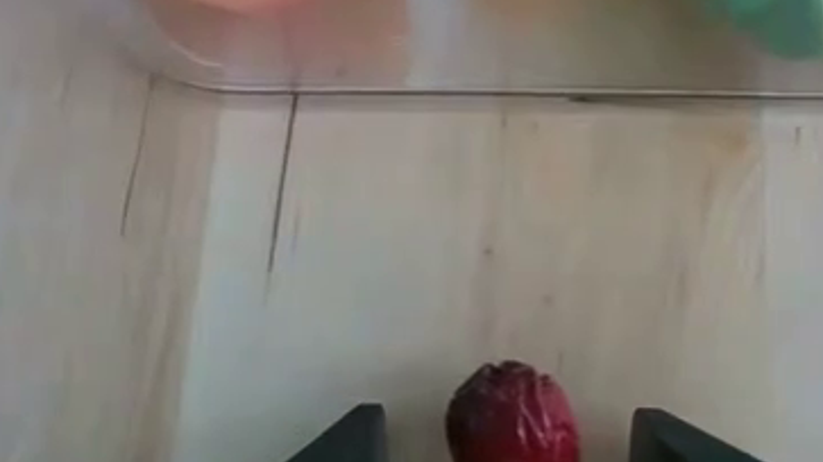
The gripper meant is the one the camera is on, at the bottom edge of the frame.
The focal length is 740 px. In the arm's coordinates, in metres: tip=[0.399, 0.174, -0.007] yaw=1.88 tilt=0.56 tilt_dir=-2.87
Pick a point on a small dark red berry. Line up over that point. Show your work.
Small dark red berry: at (513, 438)
Spot straight below the gripper: (527, 438)
Offset right in the image: about -0.003 m
Offset up in the image: about -0.001 m
Image right, in the arm's axes = (cos(yaw), sin(yaw)) = (cos(1.88), sin(1.88)) = (-0.304, 0.953)
Image up, in the arm's axes = (-sin(yaw), cos(yaw)) = (-0.953, -0.304)
Move = offset right * image right + offset up * image up = -0.003 * (-0.304, 0.953) + (-0.001) * (-0.953, -0.304) = (0.002, -0.003) m
New position = tip + move = (0.399, 0.174) + (0.002, -0.003) = (0.401, 0.171) m
Length of the move = sqrt(0.002^2 + (-0.003)^2) = 0.004 m
Already lined up (within 0.02 m)? 0.004 < 0.02, so yes
